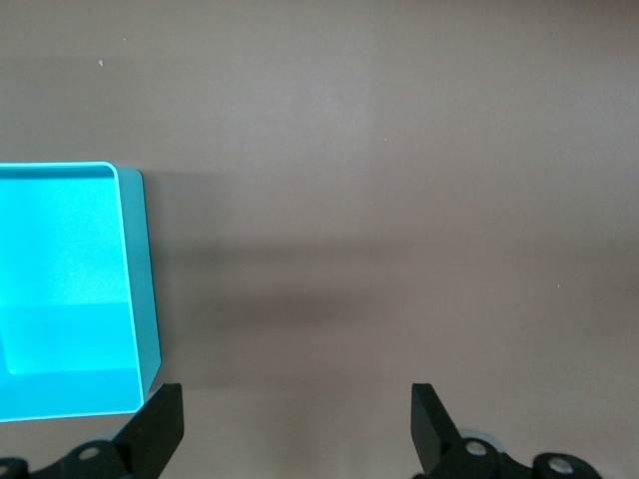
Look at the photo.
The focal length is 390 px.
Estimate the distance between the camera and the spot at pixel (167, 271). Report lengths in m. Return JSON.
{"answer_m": 0.567}
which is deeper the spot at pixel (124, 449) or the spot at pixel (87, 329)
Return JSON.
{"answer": "spot at pixel (87, 329)"}
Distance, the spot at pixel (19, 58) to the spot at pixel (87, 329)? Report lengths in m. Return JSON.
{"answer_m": 0.377}
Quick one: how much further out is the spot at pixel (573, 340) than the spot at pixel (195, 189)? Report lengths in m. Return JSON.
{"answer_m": 0.110}
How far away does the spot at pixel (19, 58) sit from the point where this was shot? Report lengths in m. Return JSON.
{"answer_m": 0.491}
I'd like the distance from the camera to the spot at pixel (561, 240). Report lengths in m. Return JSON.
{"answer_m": 0.613}
